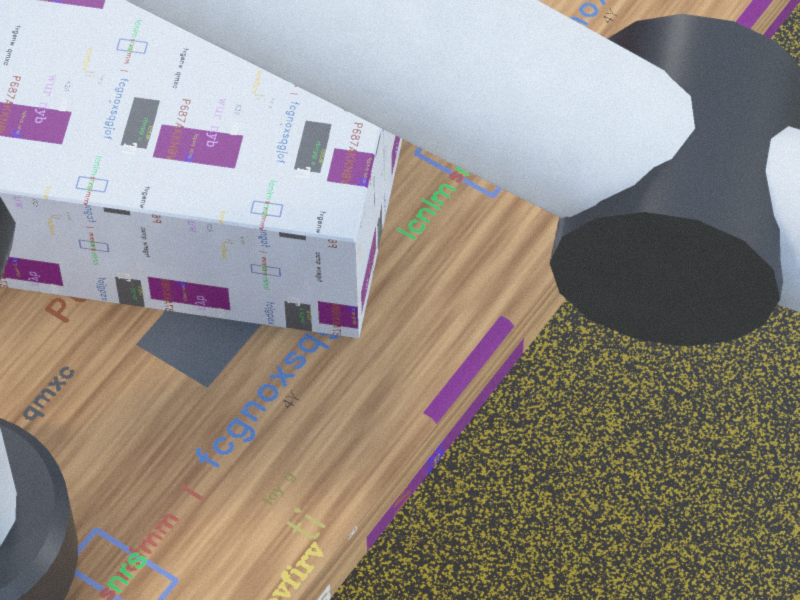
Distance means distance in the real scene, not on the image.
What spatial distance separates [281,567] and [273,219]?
111mm

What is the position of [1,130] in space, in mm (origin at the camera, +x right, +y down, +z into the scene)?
(-130, -55, 908)

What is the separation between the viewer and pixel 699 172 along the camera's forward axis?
0.671 meters

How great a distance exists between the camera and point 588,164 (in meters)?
0.664

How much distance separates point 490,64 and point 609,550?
111.0 centimetres

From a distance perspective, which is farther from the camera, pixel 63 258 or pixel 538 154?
pixel 63 258

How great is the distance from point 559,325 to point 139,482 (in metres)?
0.936

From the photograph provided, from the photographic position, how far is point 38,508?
2.811 ft

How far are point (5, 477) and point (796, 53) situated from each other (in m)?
1.195

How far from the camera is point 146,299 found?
0.934 meters

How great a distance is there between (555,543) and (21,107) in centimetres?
87.2

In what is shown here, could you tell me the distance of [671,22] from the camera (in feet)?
2.289

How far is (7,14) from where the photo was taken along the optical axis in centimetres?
93.4

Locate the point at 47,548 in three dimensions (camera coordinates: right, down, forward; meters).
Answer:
(-0.108, 0.076, 0.850)

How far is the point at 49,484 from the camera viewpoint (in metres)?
0.861

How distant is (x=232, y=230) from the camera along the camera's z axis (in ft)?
2.919

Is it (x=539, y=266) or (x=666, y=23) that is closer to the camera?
(x=666, y=23)

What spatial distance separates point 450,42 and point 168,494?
30.4 centimetres

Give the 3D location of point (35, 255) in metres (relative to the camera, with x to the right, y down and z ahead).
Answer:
(-0.121, -0.015, 0.923)

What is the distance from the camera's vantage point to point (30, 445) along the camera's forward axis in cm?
86.9
